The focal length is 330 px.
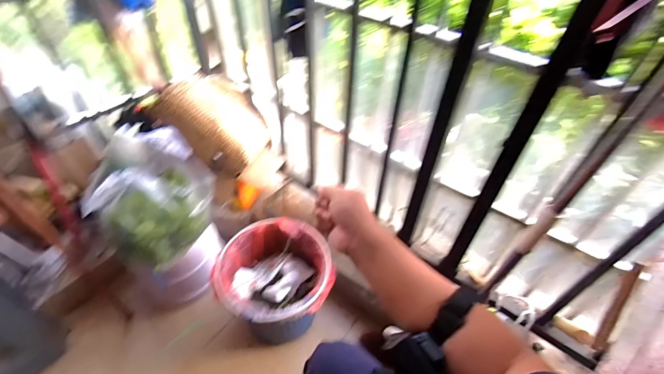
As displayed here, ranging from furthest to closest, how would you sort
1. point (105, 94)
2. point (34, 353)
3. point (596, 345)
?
point (105, 94)
point (34, 353)
point (596, 345)

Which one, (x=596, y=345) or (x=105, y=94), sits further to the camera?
(x=105, y=94)

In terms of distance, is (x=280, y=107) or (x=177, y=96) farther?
(x=280, y=107)

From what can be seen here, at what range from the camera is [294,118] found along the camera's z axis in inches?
43.01

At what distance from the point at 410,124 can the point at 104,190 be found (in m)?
0.811

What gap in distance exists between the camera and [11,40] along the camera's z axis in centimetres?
91.9

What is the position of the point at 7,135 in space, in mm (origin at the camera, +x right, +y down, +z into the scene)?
(-948, -149, 954)

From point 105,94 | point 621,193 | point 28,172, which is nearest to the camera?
point 28,172

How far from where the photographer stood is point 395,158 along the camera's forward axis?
3.386 ft

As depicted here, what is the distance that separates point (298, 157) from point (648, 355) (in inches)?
38.31

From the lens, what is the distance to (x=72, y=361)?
954 millimetres

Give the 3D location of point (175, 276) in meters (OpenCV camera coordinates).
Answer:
(-0.440, 0.250, 0.917)

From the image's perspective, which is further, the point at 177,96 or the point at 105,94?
the point at 105,94

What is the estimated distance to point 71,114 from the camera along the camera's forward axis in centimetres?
107.7

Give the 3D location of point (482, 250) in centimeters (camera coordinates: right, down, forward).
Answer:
(53.8, 22.6, 116.9)

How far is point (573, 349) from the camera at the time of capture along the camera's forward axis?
0.819 m

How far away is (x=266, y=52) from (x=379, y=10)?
1.286 feet

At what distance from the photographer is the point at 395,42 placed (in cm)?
79.1

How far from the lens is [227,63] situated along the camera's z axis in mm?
1096

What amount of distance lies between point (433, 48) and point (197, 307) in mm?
1035

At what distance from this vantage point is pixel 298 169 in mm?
1177

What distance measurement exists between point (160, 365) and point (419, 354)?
3.236 feet

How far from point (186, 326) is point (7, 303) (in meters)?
0.448
